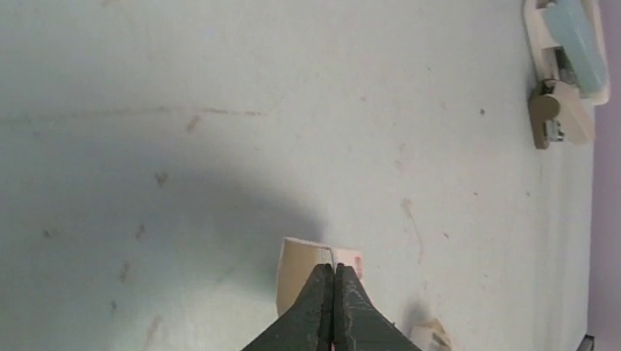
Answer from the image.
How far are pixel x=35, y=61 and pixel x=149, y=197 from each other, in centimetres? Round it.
4 centimetres
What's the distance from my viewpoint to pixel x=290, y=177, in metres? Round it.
0.18 metres
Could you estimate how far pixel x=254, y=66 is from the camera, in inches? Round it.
7 inches
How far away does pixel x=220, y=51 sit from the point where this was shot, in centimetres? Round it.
16 centimetres
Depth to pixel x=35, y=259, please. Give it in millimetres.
113 millimetres
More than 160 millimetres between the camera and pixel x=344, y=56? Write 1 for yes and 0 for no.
1
